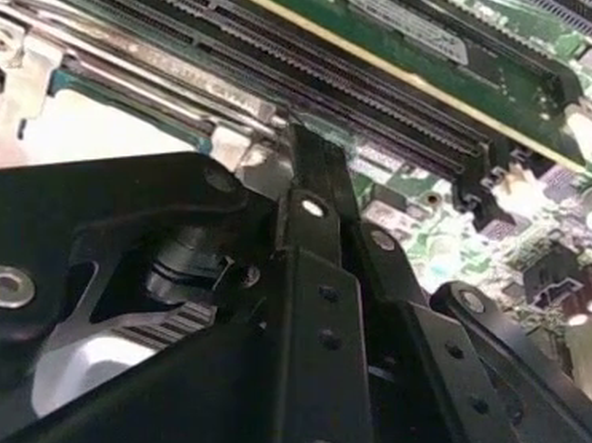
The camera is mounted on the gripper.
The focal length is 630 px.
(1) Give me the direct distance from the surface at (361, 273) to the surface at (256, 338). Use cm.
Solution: 3.4 centimetres.
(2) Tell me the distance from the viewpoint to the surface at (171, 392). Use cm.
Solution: 7.2 centimetres.
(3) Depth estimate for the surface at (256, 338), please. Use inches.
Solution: 3.4 inches.
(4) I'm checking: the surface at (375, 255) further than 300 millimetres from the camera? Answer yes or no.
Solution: No.
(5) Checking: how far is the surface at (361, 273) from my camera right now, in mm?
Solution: 115 millimetres.
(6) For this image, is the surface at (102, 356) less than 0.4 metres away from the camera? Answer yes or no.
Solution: Yes.
